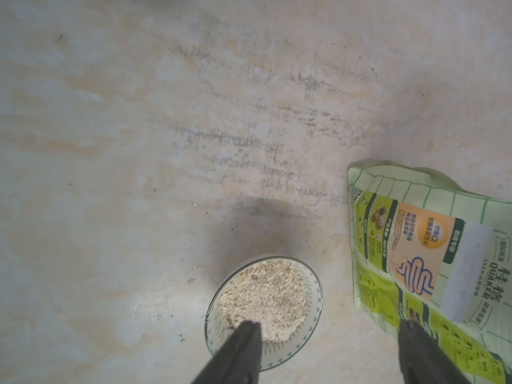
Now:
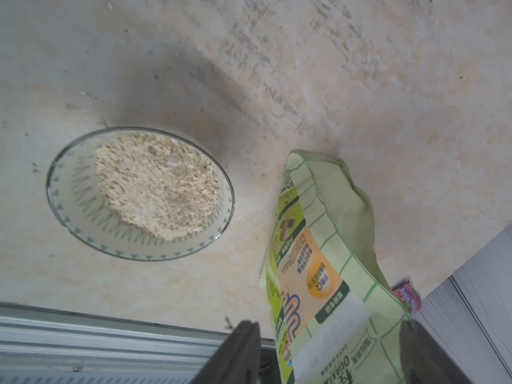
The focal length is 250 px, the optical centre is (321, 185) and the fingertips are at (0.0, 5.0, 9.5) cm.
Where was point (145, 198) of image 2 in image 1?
[262, 314]
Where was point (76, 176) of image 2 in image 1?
[216, 323]
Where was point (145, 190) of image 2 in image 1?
[261, 308]
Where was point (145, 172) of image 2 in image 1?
[256, 294]
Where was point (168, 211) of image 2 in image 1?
[282, 313]
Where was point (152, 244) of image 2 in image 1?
[277, 348]
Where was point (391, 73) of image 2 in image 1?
[373, 126]
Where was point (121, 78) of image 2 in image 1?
[213, 243]
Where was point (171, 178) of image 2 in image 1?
[274, 289]
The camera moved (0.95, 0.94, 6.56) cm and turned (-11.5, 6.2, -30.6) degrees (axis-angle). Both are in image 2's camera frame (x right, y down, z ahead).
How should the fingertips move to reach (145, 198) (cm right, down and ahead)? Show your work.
Same point in image 1: (262, 314)
Lens distortion: small, but non-square pixels can throw off triangulation
Depth by eye ≈ 20.0 cm
Right of the camera ≈ -14.2 cm
Down from the camera ≈ 0.9 cm
Offset = (right, down, depth) - fingertips = (-14.2, 0.9, 20.0) - (0.0, 5.0, 9.5) = (-14.2, -4.1, 10.5) cm
If I closed now, would that point be between the fingertips? no
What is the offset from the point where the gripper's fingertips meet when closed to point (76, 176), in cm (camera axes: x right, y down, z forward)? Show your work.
Same point in image 1: (216, 323)
Lens distortion: small, but non-square pixels can throw off triangulation
Depth by eye ≈ 17.8 cm
Right of the camera = (x - centre x) × depth / focal length = (76 - 321) × 17.8 / 250 = -17.4 cm
Down from the camera = (y - centre y) × depth / focal length = (176 - 185) × 17.8 / 250 = -0.6 cm
Offset = (right, down, depth) - fingertips = (-17.4, -0.6, 17.8) - (0.0, 5.0, 9.5) = (-17.4, -5.6, 8.3) cm
If I closed now, would that point be between the fingertips? no
